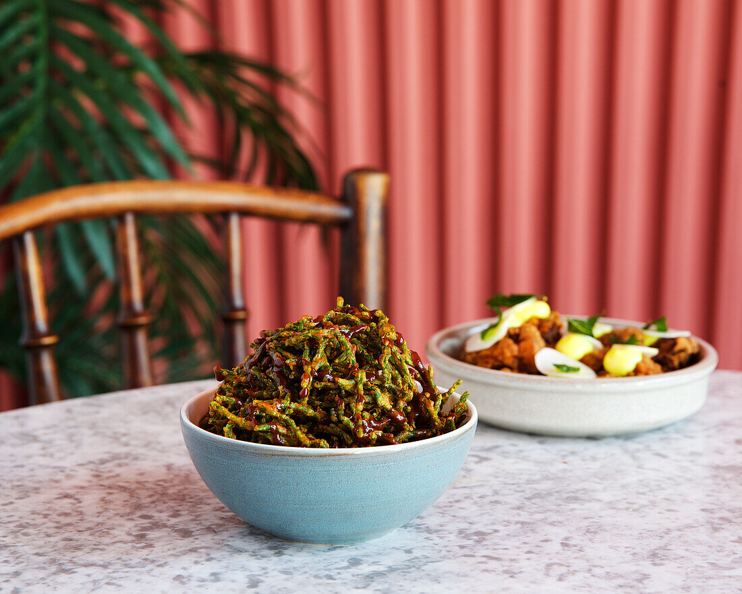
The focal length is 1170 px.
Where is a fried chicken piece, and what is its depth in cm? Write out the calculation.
Pixel: (495, 356)
Edge pixels: (461, 359), (517, 354)
Apparent size = √((517 − 461)² + (359 − 354)²) = 56 px
Physical size ≈ 4.0 cm
Distance from the camera = focal length × physical size / apparent size = 1170 × 4.0 / 56 = 83.6 cm
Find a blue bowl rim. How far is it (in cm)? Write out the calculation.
Pixel: (323, 451)
Edge pixels: (183, 426), (474, 429)
Apparent size = √((474 − 183)² + (429 − 426)²) = 291 px
Physical size ≈ 14.8 cm
Distance from the camera = focal length × physical size / apparent size = 1170 × 14.8 / 291 = 59.5 cm
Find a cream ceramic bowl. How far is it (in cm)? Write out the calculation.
Pixel: (571, 394)
Edge pixels: (437, 380), (702, 402)
Apparent size = √((702 − 437)² + (402 − 380)²) = 266 px
Physical size ≈ 18.1 cm
Distance from the camera = focal length × physical size / apparent size = 1170 × 18.1 / 266 = 79.6 cm
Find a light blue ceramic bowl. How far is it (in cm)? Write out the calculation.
Pixel: (325, 481)
Edge pixels: (198, 472), (447, 485)
Apparent size = √((447 − 198)² + (485 − 472)²) = 249 px
Physical size ≈ 12.9 cm
Distance from the camera = focal length × physical size / apparent size = 1170 × 12.9 / 249 = 60.6 cm
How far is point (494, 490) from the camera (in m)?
0.72
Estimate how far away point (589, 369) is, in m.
0.82
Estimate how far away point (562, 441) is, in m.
0.81
